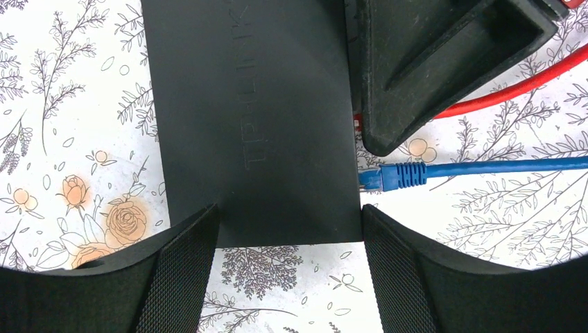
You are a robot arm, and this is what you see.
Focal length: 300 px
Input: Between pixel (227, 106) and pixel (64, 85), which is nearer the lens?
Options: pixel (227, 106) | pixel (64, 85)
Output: pixel (227, 106)
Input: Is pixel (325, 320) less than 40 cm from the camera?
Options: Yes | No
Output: Yes
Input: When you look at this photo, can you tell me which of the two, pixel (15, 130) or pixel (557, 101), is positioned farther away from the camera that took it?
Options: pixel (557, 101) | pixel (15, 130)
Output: pixel (15, 130)
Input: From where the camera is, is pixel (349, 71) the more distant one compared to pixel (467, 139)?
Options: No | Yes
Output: No
